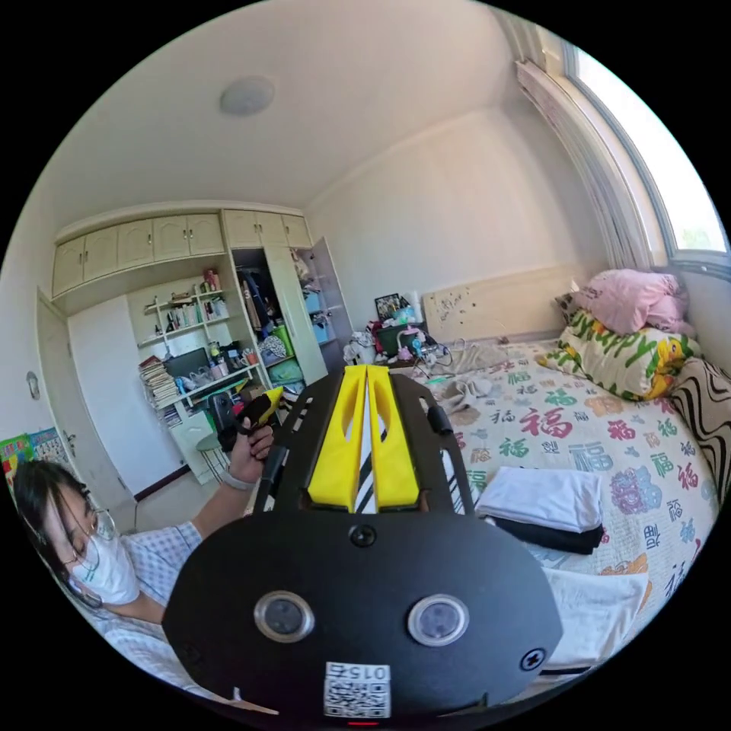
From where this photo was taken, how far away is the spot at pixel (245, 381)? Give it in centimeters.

The camera is 230 cm from the spot at pixel (245, 381).

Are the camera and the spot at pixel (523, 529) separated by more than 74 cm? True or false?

false

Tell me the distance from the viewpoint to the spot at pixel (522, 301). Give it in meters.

Roughly 1.62 m.

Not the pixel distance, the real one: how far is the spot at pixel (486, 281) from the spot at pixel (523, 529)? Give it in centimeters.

They're about 207 cm apart.

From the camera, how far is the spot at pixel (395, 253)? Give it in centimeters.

Maybe 224 cm.

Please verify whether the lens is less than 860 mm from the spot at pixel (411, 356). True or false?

false

